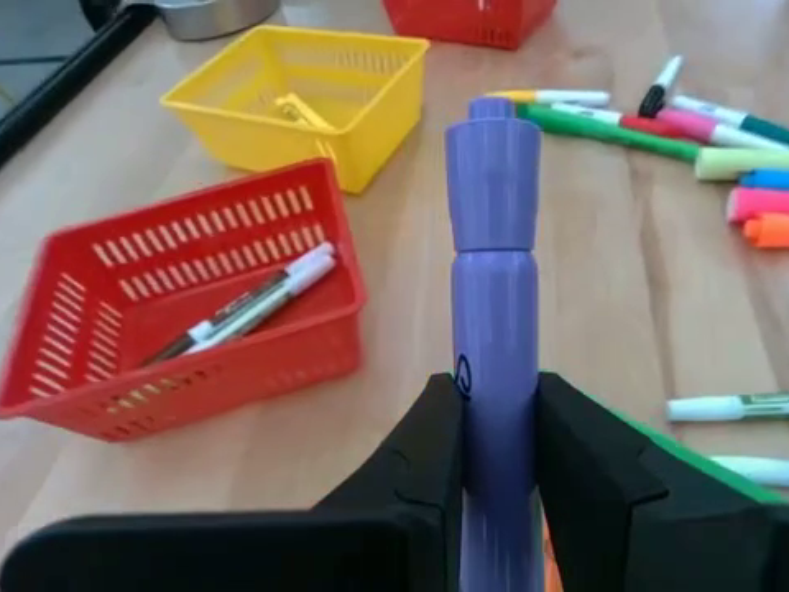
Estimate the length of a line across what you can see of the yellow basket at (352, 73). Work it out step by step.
True size ≈ 17.3 cm
Opposite edges: (167, 94), (417, 118)
Size in the image = √((417 − 167)² + (118 − 94)²) = 251 px
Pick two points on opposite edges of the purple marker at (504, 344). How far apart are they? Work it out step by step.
True size ≈ 1.5 cm
Opposite edges: (454, 344), (536, 344)
Size in the image = 536 − 454 = 82 px
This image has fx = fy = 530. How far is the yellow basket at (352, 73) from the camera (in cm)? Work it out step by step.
Distance = focal length × true size / size in the image = 530 × 17.3 / 251 = 36.5 cm
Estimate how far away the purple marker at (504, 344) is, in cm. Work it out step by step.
Distance = focal length × true size / size in the image = 530 × 1.5 / 82 = 9.7 cm
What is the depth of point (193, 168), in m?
0.406
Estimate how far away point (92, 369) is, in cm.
26.6
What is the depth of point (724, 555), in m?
0.041
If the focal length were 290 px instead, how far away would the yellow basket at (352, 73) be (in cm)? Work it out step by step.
Distance = focal length × true size / size in the image = 290 × 17.3 / 251 = 20.0 cm
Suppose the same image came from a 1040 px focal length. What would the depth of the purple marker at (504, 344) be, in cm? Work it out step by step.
Distance = focal length × true size / size in the image = 1040 × 1.5 / 82 = 19.0 cm
